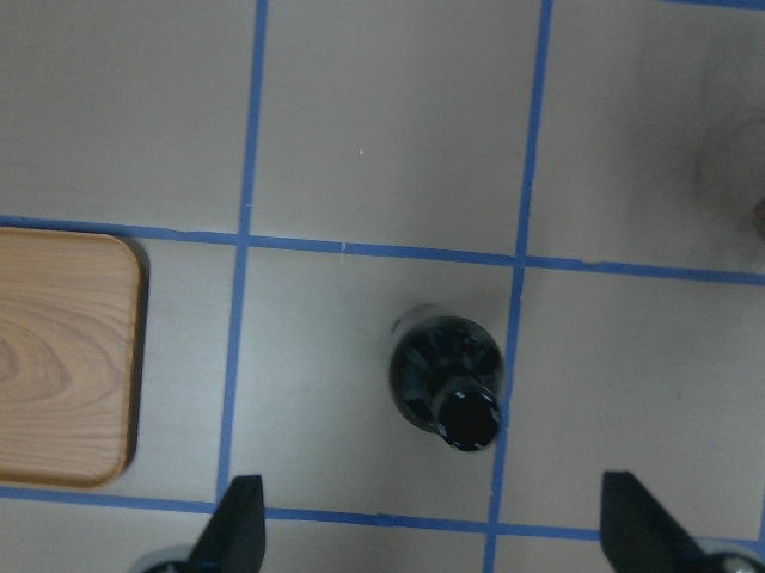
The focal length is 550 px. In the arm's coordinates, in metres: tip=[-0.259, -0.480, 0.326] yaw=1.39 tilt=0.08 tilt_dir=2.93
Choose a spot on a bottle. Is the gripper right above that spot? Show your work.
Bottle: pixel (447, 369)
Going straight down, the gripper lands at: (407, 381)
Error right in the image ≈ 0.022 m
Error up in the image ≈ 0.010 m
Image right, in the arm's axes = (cos(yaw), sin(yaw)) = (cos(1.39), sin(1.39)) = (0.180, 0.984)
Image up, in the arm's axes = (-sin(yaw), cos(yaw)) = (-0.984, 0.180)
Move = error right × image right + error up × image up = 0.022 × (0.180, 0.984) + 0.010 × (-0.984, 0.180) = (-0.006, 0.023) m
Goal = tip + move = (-0.259, -0.480) + (-0.006, 0.023) = (-0.265, -0.457) m
Length of the move = √((-0.006)² + 0.023²) = 0.024 m
Lined up (within 0.02 m)? 0.024 ≥ 0.02, so no
